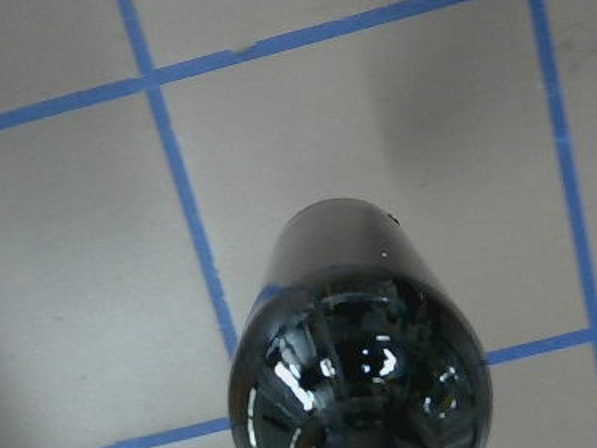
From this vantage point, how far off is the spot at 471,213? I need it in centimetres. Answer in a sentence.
I'd estimate 48.9 centimeters.
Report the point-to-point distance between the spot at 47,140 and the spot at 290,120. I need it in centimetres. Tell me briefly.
Close to 15.8 centimeters.
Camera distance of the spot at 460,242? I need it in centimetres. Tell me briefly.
Approximately 49.4 centimeters.
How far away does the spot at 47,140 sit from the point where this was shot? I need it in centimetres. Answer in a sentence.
It's about 48.8 centimeters away.
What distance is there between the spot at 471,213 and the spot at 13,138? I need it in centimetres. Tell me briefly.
Approximately 30.2 centimeters.
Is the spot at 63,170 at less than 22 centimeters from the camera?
No
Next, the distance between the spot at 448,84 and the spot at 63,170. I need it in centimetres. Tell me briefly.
Around 25.5 centimeters, point to point.
